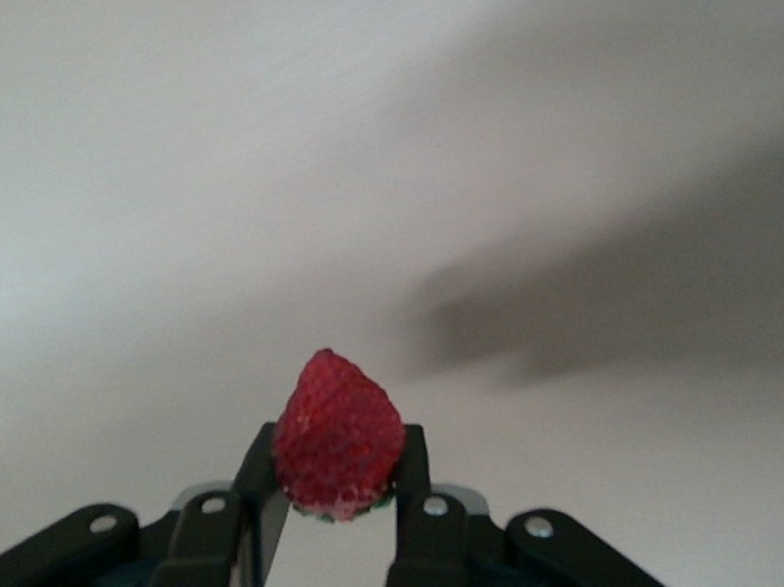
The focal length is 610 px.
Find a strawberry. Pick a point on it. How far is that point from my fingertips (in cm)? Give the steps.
Where the fingertips would meet: at (344, 460), depth ≈ 16.4 cm
Strawberry: at (340, 432), depth ≈ 13.0 cm
Ahead = object depth - fingertip depth = 13.0 - 16.4 = -3.4 cm
Right of the fingertips ≈ 0.1 cm
Down from the fingertips ≈ -1.8 cm
Total distance = √(ahead² + right² + down²) = √((-3.4)² + 0.1² + (-1.8)²) = 3.8 cm
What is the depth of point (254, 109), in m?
0.192
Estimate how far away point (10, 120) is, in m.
0.215
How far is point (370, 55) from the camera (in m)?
0.178
